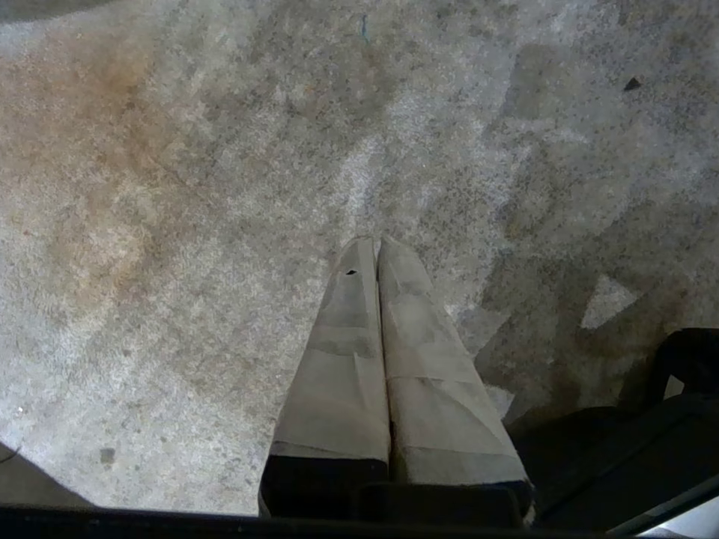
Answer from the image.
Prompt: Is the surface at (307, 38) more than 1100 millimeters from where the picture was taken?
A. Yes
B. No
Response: B

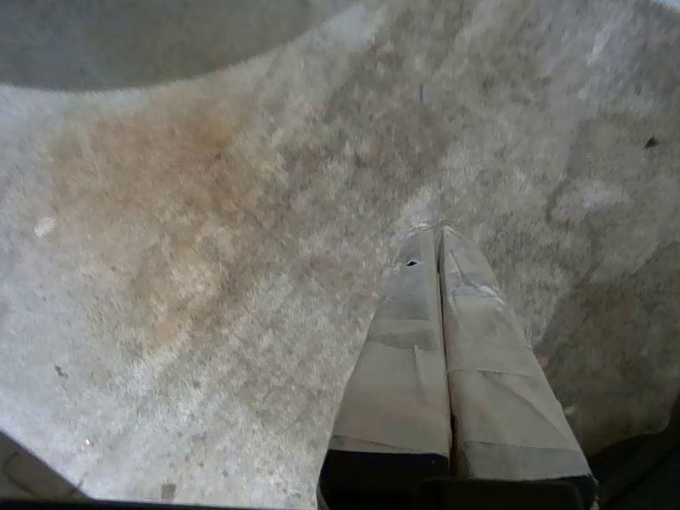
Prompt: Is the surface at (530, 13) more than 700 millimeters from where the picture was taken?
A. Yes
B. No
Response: B

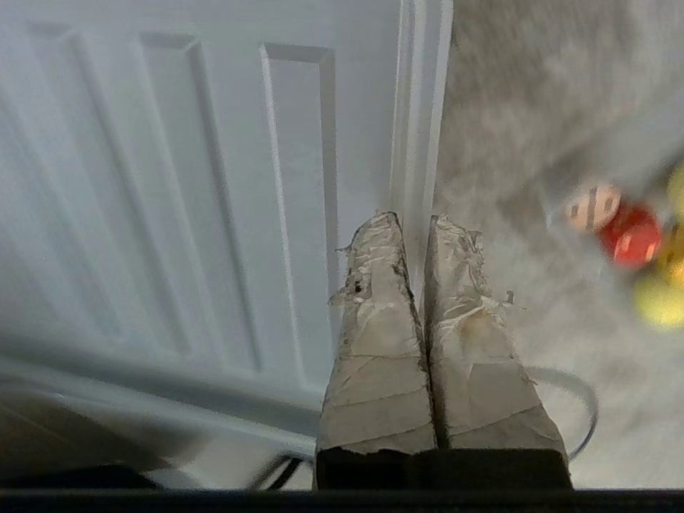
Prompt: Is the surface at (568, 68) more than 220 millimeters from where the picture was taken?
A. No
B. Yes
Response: B

